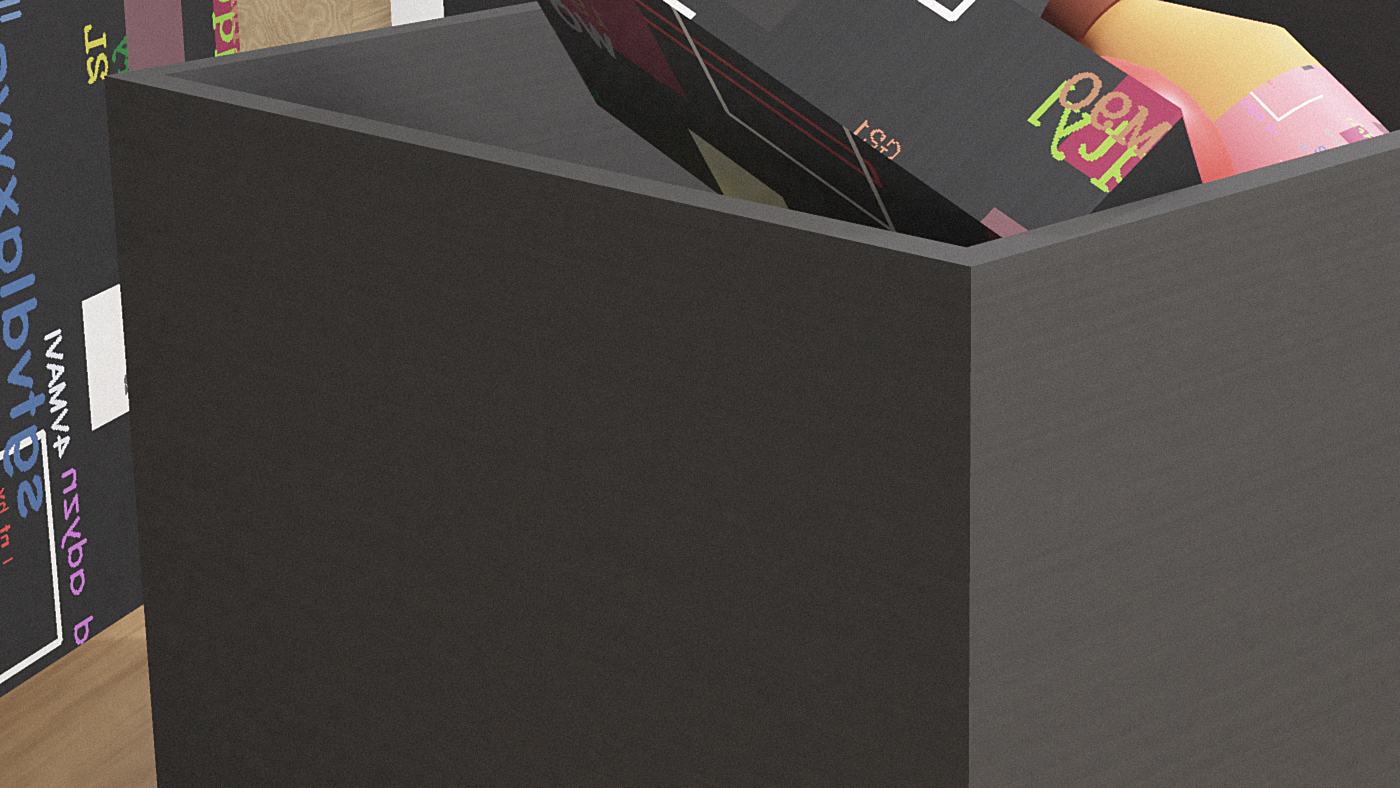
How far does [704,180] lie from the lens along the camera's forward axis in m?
0.712

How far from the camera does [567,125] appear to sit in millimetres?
801

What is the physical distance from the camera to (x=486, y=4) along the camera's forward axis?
2207mm

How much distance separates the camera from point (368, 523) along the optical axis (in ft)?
2.218

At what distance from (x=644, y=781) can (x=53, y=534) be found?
92.9 cm

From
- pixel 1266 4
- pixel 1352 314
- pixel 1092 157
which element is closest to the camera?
pixel 1092 157

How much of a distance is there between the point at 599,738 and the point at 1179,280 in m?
0.152

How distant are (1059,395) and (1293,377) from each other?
70 millimetres

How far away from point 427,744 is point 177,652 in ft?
0.306

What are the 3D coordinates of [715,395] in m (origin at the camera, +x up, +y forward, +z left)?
(0.000, 0.587, -0.003)

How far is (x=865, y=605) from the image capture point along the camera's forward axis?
0.569 m

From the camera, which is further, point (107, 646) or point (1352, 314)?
point (107, 646)

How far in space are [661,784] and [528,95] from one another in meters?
0.228

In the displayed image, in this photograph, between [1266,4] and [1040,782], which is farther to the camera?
[1266,4]

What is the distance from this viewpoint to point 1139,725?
0.592 metres

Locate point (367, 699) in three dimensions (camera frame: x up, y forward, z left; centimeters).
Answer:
(-6.7, 69.1, 7.2)

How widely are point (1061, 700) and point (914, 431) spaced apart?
2.40 inches

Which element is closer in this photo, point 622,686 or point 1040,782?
point 1040,782

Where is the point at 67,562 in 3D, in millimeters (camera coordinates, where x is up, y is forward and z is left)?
(-81, 1520, 303)

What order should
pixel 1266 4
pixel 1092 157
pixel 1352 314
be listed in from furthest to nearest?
pixel 1266 4 → pixel 1352 314 → pixel 1092 157

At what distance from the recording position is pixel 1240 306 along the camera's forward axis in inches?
23.18

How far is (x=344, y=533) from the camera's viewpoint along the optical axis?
683mm

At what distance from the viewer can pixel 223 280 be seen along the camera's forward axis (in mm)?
697
